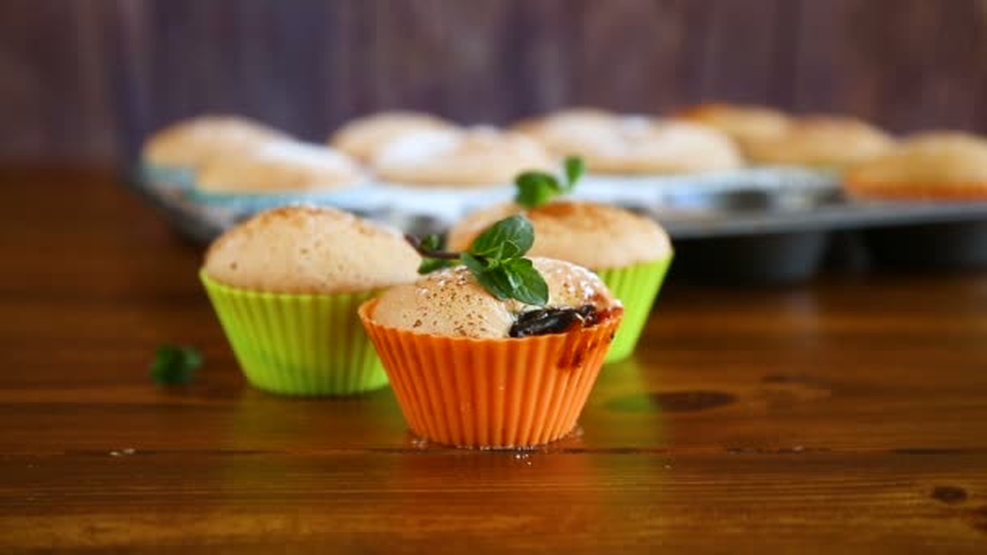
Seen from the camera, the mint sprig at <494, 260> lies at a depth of 20.6 inches.
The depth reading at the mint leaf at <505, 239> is 20.5 inches.
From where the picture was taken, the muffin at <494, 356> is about 20.2 inches away.
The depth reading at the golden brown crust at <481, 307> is 20.4 inches.
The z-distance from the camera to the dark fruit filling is 20.4 inches.
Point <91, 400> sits 22.6 inches from the camera.
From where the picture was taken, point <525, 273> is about 20.5 inches away.
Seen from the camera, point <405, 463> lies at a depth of 20.3 inches.
